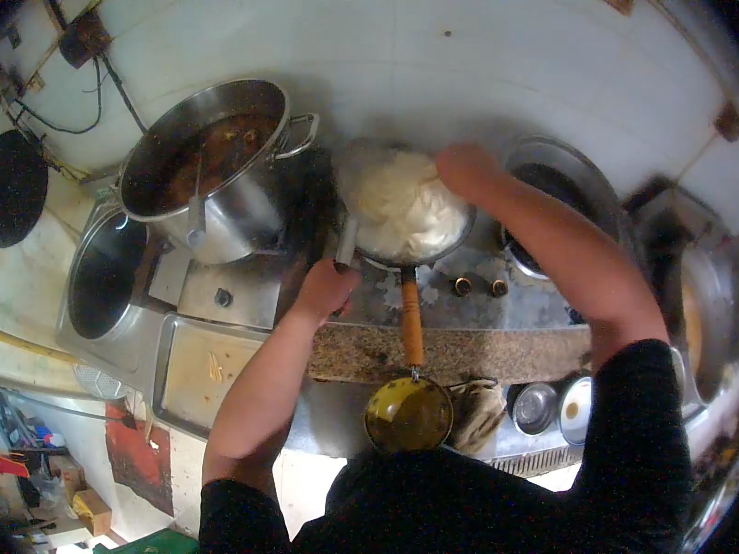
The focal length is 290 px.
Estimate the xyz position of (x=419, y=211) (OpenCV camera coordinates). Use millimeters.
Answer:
(103, -135, 575)

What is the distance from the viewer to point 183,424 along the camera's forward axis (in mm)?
607

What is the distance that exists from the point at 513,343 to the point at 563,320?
0.153 meters

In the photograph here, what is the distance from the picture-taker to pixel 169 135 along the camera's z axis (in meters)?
0.476

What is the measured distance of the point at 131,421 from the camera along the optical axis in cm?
113.1

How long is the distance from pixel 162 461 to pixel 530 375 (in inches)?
79.08

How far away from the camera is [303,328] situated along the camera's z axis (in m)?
0.371

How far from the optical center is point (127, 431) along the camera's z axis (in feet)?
3.497

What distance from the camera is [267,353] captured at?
1.109 feet

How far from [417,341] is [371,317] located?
24.6 cm

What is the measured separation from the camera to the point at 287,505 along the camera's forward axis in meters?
1.075

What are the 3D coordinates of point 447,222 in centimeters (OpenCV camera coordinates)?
(16.1, -11.2, 56.0)

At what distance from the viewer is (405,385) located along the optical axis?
61.0 centimetres

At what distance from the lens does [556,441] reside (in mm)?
590

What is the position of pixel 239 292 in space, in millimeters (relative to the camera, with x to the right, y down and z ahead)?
(-338, 41, 684)
